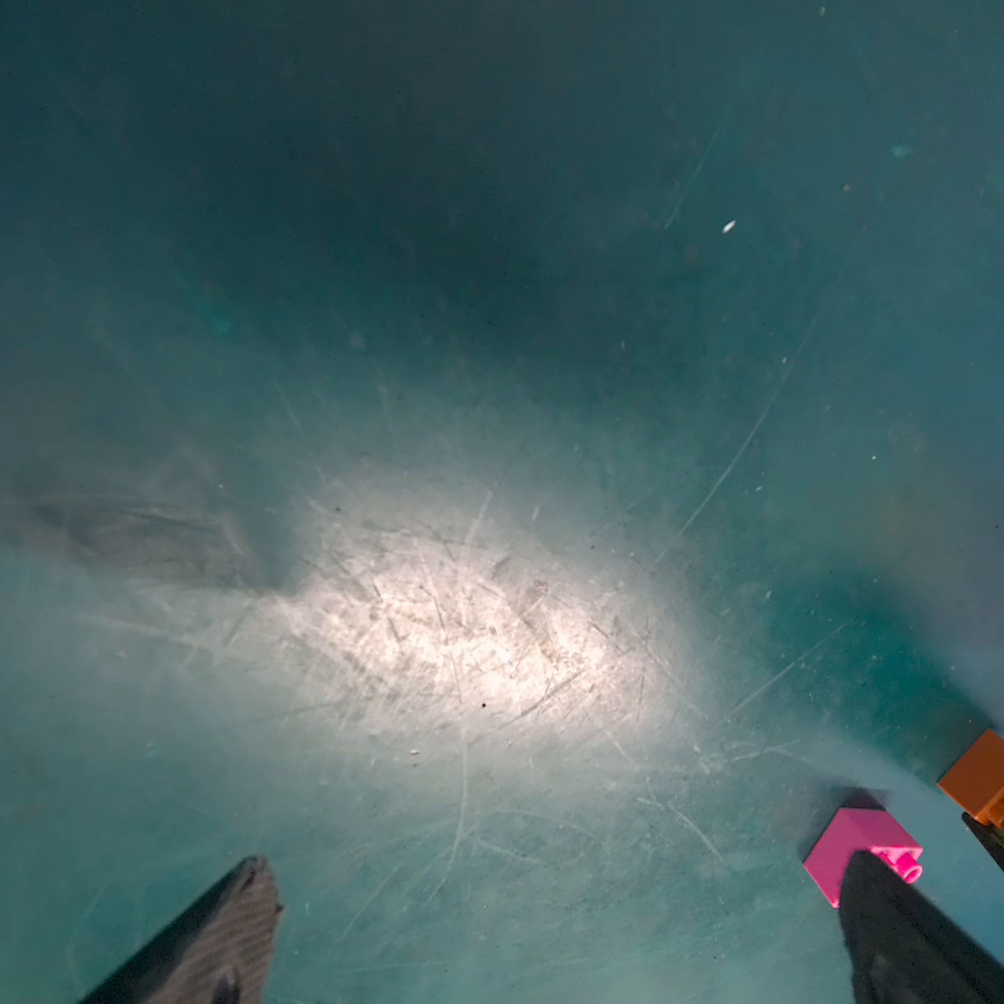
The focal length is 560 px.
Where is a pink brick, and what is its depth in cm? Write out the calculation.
Pixel: (861, 827)
Opposite edges: (805, 868), (910, 835)
Size in pixels = sqrt((910 - 805)^2 + (868 - 835)^2) = 110 px
Actual size ≈ 4.4 cm
Depth = focal length * actual size / size in pixels = 560 * 4.4 / 110 = 22.4 cm
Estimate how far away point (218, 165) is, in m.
0.09
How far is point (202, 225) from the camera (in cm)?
9.5
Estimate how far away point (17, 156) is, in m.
0.09
